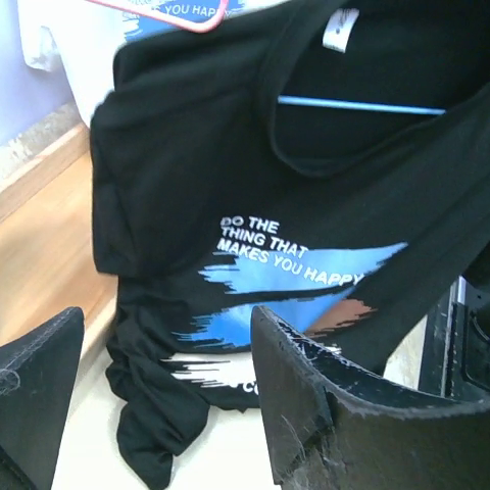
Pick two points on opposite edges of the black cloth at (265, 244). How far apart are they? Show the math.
Actual size ~ 37.5 cm
Edge pixels: (94, 244), (486, 244)
Apparent size = 486 - 94 = 392 px
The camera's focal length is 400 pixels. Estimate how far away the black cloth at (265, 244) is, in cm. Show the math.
Depth = focal length * actual size / apparent size = 400 * 37.5 / 392 = 38.3 cm
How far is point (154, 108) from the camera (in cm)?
27.0
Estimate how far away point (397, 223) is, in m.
0.344
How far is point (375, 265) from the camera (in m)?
0.375
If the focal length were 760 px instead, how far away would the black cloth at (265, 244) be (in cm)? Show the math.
Depth = focal length * actual size / apparent size = 760 * 37.5 / 392 = 72.7 cm
